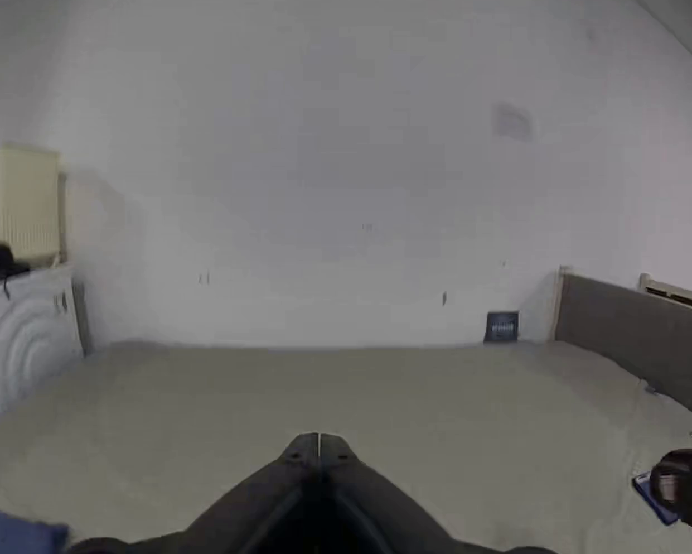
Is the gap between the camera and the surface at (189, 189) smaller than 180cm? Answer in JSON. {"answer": true}
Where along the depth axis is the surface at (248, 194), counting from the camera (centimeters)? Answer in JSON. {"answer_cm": 115.7}
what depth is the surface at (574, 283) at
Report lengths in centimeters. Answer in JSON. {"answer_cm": 118.6}
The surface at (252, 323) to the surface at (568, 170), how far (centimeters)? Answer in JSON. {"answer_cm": 165.4}
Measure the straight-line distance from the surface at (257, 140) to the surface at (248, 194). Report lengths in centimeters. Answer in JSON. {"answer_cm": 21.8}
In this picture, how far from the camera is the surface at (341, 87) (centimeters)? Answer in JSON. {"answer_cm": 113.0}
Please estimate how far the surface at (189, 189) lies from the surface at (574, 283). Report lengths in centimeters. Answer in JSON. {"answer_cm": 167.2}
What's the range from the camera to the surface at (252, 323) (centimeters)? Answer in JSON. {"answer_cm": 122.1}
